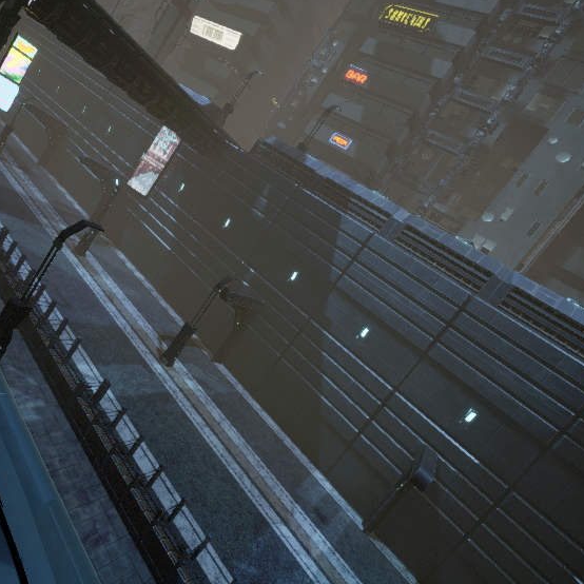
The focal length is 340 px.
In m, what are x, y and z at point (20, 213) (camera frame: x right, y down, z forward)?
(-17.58, -5.07, 22.06)

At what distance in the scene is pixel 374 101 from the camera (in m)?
31.3

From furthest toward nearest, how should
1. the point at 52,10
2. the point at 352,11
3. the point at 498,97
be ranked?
the point at 352,11 > the point at 498,97 > the point at 52,10

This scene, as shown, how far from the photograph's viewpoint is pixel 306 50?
161 ft

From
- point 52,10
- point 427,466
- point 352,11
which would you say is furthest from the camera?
point 352,11

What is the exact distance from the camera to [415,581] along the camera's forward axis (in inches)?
583

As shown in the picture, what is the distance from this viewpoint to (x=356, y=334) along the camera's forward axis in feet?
59.9

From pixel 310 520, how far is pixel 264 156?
2164cm

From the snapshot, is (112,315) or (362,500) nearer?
(362,500)

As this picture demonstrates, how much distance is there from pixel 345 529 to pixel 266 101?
51.4 m

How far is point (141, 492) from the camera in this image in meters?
9.17

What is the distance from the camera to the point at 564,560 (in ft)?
42.5

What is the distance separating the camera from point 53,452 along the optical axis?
31.7ft

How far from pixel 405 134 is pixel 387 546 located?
29.9 metres

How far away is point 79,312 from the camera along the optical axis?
16557mm

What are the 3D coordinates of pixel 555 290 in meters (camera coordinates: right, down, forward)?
(20.58, -0.11, 26.24)

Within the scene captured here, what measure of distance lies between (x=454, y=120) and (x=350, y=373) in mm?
26209

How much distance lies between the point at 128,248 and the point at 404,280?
21832mm

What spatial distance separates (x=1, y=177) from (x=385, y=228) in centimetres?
2798

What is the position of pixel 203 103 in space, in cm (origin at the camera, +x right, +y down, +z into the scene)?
(-705, -1508, 2736)

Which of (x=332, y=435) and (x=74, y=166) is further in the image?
(x=74, y=166)

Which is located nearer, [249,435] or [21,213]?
[249,435]

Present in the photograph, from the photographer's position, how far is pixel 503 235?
89.1 feet
